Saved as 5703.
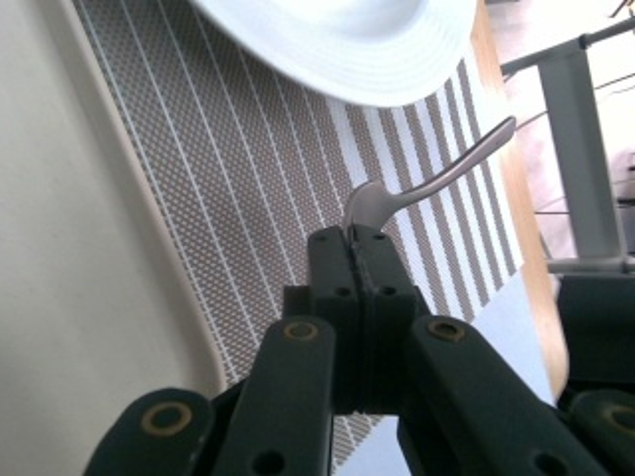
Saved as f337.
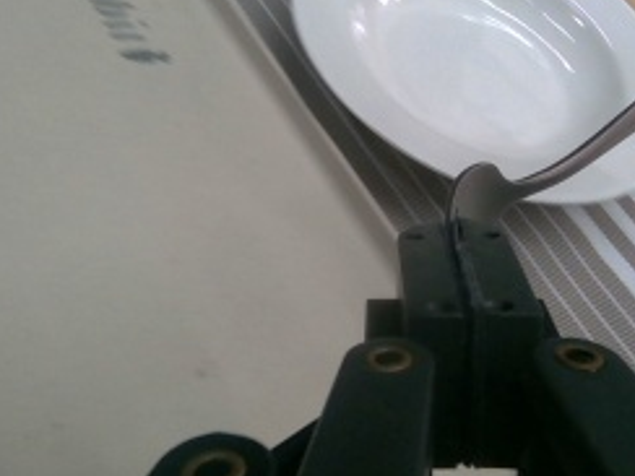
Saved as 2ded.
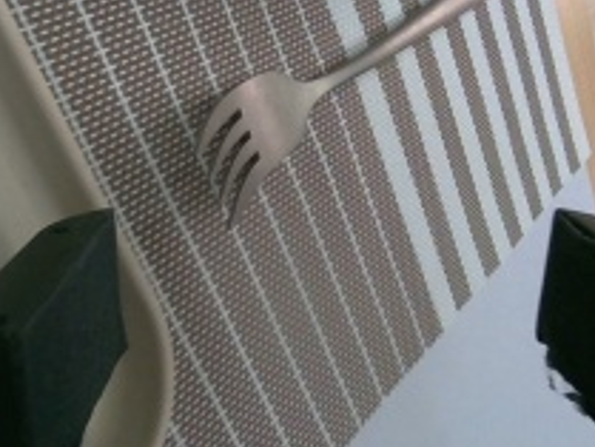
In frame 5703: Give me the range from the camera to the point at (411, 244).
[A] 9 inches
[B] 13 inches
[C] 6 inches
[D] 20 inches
[A] 9 inches
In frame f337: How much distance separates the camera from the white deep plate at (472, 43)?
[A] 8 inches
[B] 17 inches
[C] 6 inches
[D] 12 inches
[D] 12 inches
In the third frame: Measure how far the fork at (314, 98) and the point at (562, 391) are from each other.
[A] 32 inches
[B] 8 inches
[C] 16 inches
[B] 8 inches
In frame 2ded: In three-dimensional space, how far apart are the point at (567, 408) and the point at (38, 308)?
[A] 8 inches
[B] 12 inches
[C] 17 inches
[B] 12 inches
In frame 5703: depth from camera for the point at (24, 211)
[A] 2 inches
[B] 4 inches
[B] 4 inches
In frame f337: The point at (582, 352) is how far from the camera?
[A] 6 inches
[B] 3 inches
[B] 3 inches
